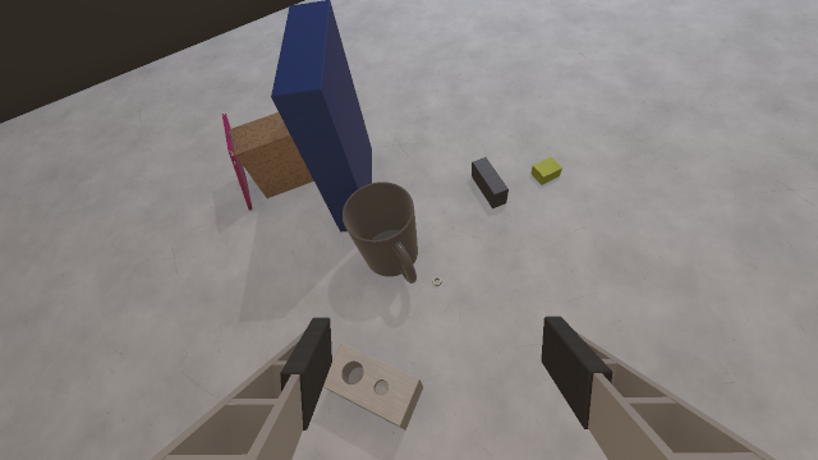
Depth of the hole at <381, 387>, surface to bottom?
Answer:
6 mm.
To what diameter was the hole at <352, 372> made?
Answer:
21 mm.
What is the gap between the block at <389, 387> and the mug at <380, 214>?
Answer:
85 mm.
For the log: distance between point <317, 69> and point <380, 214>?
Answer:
183 mm.
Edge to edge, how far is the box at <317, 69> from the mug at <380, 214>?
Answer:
7 mm.
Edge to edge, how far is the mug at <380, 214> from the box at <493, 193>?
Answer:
106 mm.
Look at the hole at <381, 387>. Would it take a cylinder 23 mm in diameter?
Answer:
Nope.
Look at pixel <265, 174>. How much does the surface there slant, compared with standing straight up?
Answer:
0 degrees.
